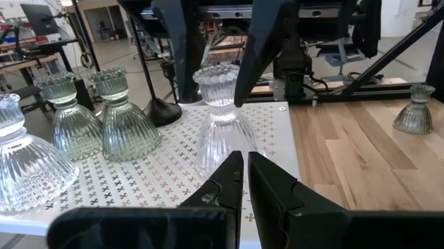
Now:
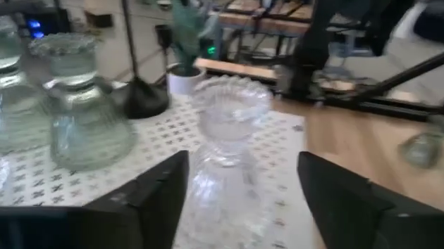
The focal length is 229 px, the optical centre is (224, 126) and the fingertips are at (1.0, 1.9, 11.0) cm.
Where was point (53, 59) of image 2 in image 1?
[102, 83]
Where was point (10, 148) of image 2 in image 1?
[76, 157]
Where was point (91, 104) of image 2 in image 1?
[127, 113]
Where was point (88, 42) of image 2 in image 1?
[122, 69]
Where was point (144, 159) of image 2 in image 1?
[170, 147]
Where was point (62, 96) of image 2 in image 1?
[108, 108]
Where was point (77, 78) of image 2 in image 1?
[117, 95]
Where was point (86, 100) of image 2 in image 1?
[124, 110]
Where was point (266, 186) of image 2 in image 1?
[261, 145]
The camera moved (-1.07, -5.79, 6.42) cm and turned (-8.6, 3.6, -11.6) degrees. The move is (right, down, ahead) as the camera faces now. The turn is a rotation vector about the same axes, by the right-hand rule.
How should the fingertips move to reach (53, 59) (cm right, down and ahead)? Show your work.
Same point in image 1: (102, 83)
Lens distortion: small
Without the rotation = (102, 83) rotated by (8.6, -3.6, 11.6) degrees = (92, 16)
Parallax in y = 16 - 59 = -43 px
Pixels from centre = 16 - 126 = -110 px
Depth = (focal length · move down - pixels from centre · move ahead) / parallax = (229 · (-5.79) - (-110) · 6.42) / (-43) = (-1325.91 - (-706.2)) / (-43) = -619.71 / (-43) = 14.4 cm
Right of the camera = (x - centre x) · depth / focal length = (53 - 224) · 14.4 / 229 = -10.8 cm
Down from the camera = (y - centre y) · depth / focal length = (59 - 126) · 14.4 / 229 = -4.2 cm
From the fingertips = (right, down, depth) - fingertips = (-10.8, -4.2, 14.4) - (1.0, 1.9, 11.0) = (-11.8, -6.1, 3.4) cm
Between the fingers? no
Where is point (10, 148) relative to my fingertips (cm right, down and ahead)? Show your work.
Same point in image 1: (76, 157)
Lens distortion: small
Without the rotation = (76, 157) rotated by (8.6, -3.6, 11.6) degrees = (55, 90)
Parallax in y = 90 - 148 = -58 px
Pixels from centre = 90 - 126 = -36 px
Depth = (focal length · move down - pixels from centre · move ahead) / parallax = (229 · (-5.79) - (-36) · 6.42) / (-58) = (-1325.91 - (-231.12)) / (-58) = -1094.79 / (-58) = 18.9 cm
Right of the camera ≈ -17.9 cm
Down from the camera ≈ 1.9 cm
From the fingertips = (right, down, depth) - fingertips = (-17.9, 1.9, 18.9) - (1.0, 1.9, 11.0) = (-18.9, 0.0, 7.9) cm
Between the fingers? no
